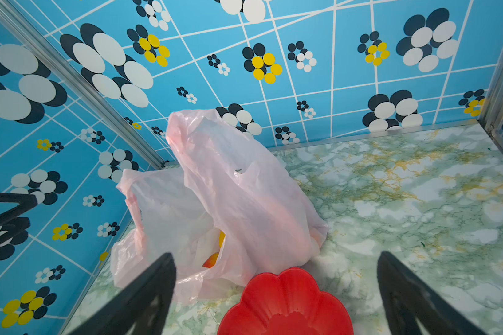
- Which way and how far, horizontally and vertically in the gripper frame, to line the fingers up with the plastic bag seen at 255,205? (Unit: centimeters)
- You'd move 2.3 cm to the left and 12.2 cm down.
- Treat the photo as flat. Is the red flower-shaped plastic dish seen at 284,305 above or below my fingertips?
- In the photo, the red flower-shaped plastic dish seen at 284,305 is below the fingertips.
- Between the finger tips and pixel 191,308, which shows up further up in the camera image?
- In the camera image, the finger tips appear further up.
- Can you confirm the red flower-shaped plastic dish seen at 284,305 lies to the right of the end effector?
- yes
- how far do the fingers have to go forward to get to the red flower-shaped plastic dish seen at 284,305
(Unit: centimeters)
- Approximately 17.6 cm.
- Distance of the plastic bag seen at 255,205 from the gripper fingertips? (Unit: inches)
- Around 8.5 in, I'd say.
